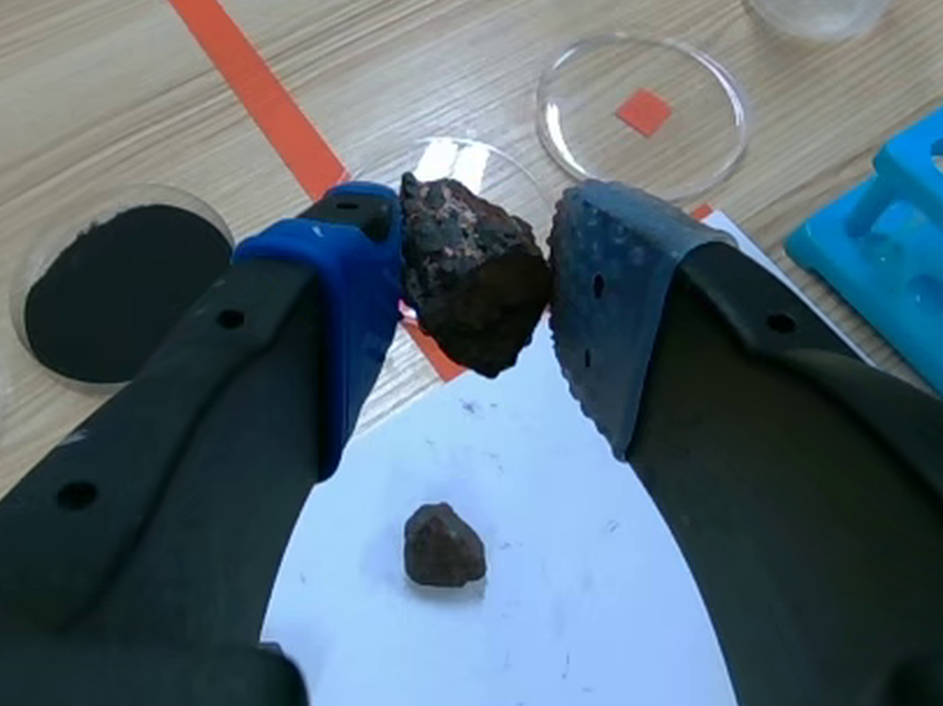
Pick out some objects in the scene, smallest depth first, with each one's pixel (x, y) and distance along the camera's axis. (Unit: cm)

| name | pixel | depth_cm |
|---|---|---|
| black powder dish | [101, 293] | 35.6 |
| clear petri dish | [486, 170] | 38.7 |
| clear petri dish | [665, 119] | 40.0 |
| orange tape strip | [644, 112] | 40.3 |

